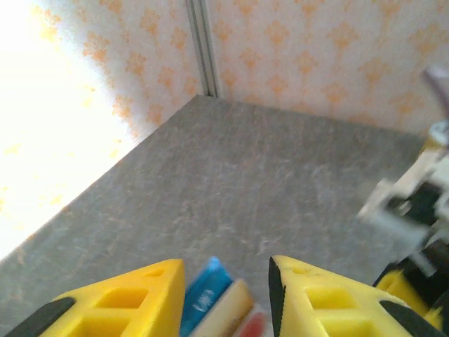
Distance between end-effector fingertips and the blue card located at (205, 298)? In centimetres, please. Number only.
=> 20.1
